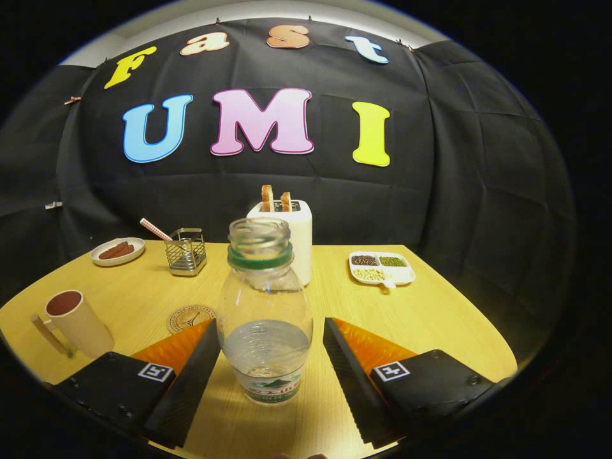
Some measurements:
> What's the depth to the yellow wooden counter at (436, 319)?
274 mm
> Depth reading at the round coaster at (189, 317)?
250 mm
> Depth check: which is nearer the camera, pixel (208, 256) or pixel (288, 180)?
pixel (208, 256)
